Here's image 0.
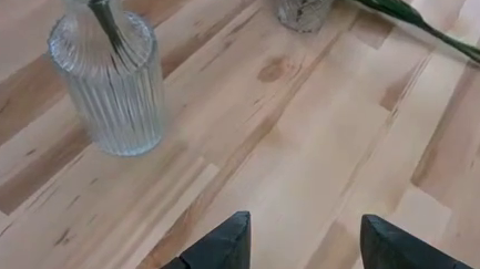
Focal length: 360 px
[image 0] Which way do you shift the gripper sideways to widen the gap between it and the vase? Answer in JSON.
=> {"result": "right"}
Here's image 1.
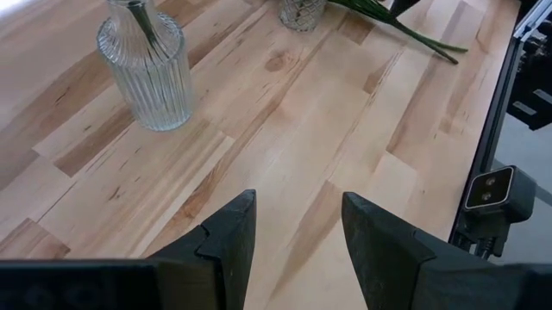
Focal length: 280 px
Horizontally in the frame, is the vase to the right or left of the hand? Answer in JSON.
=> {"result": "left"}
